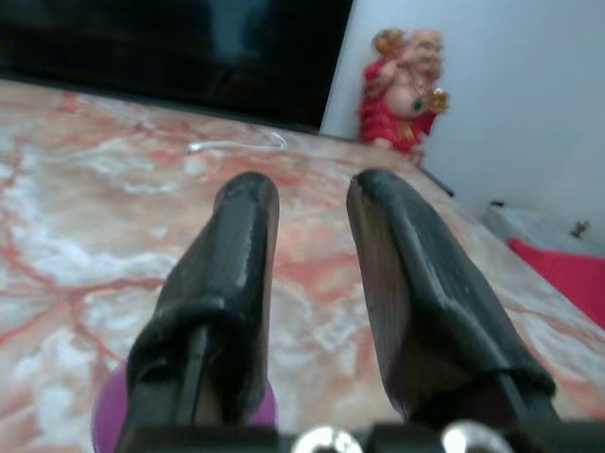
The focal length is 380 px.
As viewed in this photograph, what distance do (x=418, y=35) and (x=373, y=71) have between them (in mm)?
196

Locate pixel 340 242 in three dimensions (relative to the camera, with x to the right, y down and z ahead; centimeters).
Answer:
(5.2, 2.4, 49.2)

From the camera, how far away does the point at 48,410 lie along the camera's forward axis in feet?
0.75

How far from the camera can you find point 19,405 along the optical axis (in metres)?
0.23

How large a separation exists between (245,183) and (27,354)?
0.833 feet

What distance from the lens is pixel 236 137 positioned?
0.74 meters

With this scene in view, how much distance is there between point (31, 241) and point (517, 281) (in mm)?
571

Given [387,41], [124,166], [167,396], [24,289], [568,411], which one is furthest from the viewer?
[387,41]

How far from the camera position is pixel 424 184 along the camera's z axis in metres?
0.79

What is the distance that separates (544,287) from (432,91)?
0.96 metres

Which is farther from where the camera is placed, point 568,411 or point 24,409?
point 568,411

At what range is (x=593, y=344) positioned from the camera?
43.4 cm

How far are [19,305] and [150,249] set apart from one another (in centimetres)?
11.7

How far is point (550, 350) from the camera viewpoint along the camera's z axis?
0.41 metres

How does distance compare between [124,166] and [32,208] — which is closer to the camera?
[32,208]

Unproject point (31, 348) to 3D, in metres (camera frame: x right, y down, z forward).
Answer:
(-0.181, 0.085, 0.257)

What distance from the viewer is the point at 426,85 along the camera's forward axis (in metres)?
1.29

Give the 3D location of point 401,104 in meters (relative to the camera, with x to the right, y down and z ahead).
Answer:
(0.335, -0.396, 1.266)

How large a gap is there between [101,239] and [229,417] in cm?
34.7

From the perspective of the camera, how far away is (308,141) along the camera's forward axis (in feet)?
2.74

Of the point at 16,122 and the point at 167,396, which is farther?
the point at 16,122

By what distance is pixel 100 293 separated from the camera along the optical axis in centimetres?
31.4

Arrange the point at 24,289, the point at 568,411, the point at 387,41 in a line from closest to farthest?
the point at 24,289, the point at 568,411, the point at 387,41
